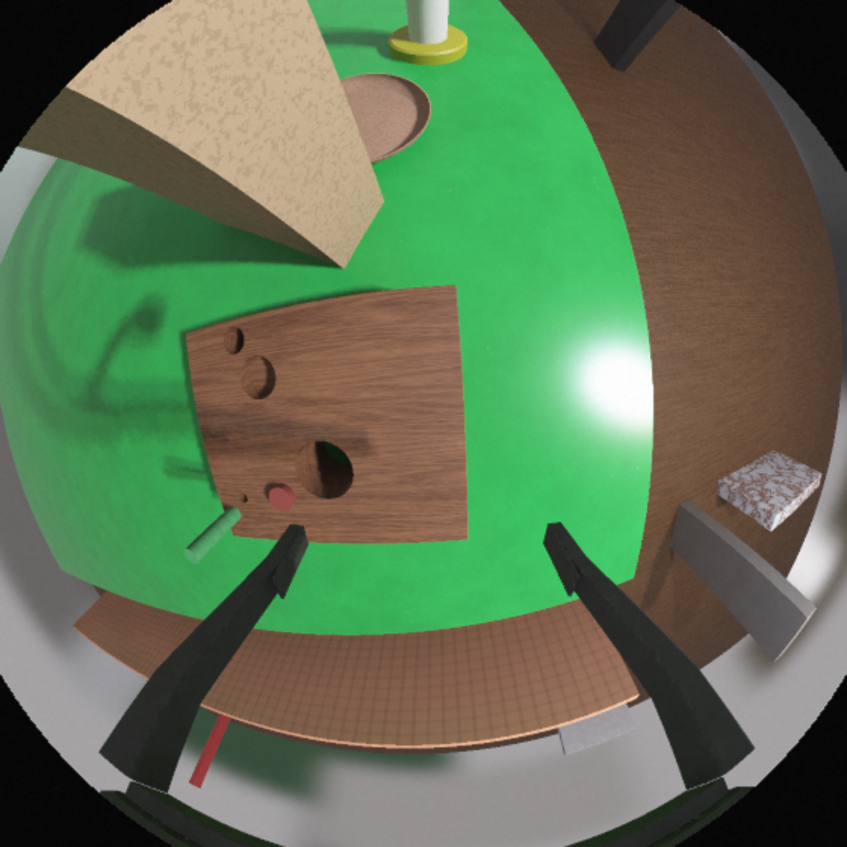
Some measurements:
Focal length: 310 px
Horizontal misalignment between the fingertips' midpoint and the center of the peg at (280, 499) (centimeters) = 11.8
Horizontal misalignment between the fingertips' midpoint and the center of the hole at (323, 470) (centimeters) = 7.7
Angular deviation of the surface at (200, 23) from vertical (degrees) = 0
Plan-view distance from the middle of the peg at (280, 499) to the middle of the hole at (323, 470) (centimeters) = 4.3
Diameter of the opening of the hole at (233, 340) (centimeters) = 2.0
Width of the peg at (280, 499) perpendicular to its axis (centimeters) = 2.0
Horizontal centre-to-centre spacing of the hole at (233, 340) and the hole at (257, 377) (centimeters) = 3.5
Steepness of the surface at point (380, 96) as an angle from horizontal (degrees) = 1
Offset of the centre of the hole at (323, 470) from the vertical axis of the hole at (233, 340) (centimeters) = 11.8
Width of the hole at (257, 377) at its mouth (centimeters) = 3.2
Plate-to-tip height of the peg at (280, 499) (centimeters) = 0.8
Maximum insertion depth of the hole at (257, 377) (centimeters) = 1.5
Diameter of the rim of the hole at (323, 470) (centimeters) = 4.6
